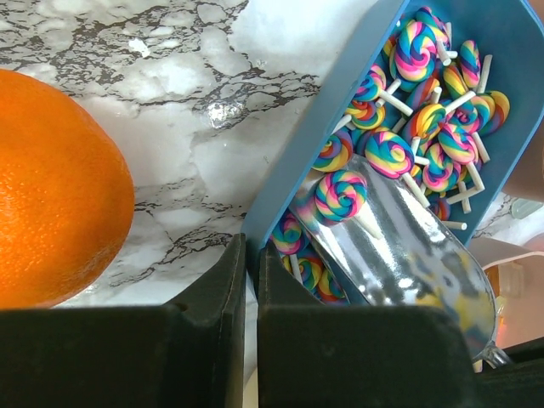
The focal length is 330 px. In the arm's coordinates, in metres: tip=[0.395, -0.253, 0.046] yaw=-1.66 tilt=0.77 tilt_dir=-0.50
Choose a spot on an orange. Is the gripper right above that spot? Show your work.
Orange: at (66, 191)
Where the gripper would land: (242, 234)
Gap right in the image ≈ -0.065 m
Gap up in the image ≈ 0.034 m
Image right, in the arm's axes = (cos(yaw), sin(yaw)) = (cos(-1.66), sin(-1.66)) = (-0.089, -0.996)
Image up, in the arm's axes = (-sin(yaw), cos(yaw)) = (0.996, -0.089)
Move = gap right * image right + gap up * image up = -0.065 * (-0.089, -0.996) + 0.034 * (0.996, -0.089) = (0.040, 0.062) m
Goal = tip + move = (0.395, -0.253) + (0.040, 0.062) = (0.435, -0.191) m
Length of the move = sqrt(0.040^2 + 0.062^2) = 0.074 m
Lined up (within 0.02 m)? 0.074 >= 0.02, so no
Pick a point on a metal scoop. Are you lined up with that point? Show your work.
Metal scoop: at (418, 265)
Where the gripper would land: (242, 234)
Gap right in the image ≈ 0.064 m
Gap up in the image ≈ -0.005 m
Image right, in the arm's axes = (cos(yaw), sin(yaw)) = (cos(-1.66), sin(-1.66)) = (-0.089, -0.996)
Image up, in the arm's axes = (-sin(yaw), cos(yaw)) = (0.996, -0.089)
Move = gap right * image right + gap up * image up = 0.064 * (-0.089, -0.996) + (-0.005) * (0.996, -0.089) = (-0.011, -0.063) m
Goal = tip + move = (0.395, -0.253) + (-0.011, -0.063) = (0.384, -0.316) m
Length of the move = sqrt((-0.011)^2 + (-0.063)^2) = 0.064 m
Lined up (within 0.02 m)? 0.064 >= 0.02, so no
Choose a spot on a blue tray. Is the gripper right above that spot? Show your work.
Blue tray: at (507, 30)
Where the gripper would land: (242, 234)
Gap right in the image ≈ 0.120 m
Gap up in the image ≈ 0.100 m
Image right, in the arm's axes = (cos(yaw), sin(yaw)) = (cos(-1.66), sin(-1.66)) = (-0.089, -0.996)
Image up, in the arm's axes = (-sin(yaw), cos(yaw)) = (0.996, -0.089)
Move = gap right * image right + gap up * image up = 0.120 * (-0.089, -0.996) + 0.100 * (0.996, -0.089) = (0.089, -0.128) m
Goal = tip + move = (0.395, -0.253) + (0.089, -0.128) = (0.484, -0.381) m
Length of the move = sqrt(0.089^2 + (-0.128)^2) = 0.156 m
Lined up (within 0.02 m)? 0.156 >= 0.02, so no
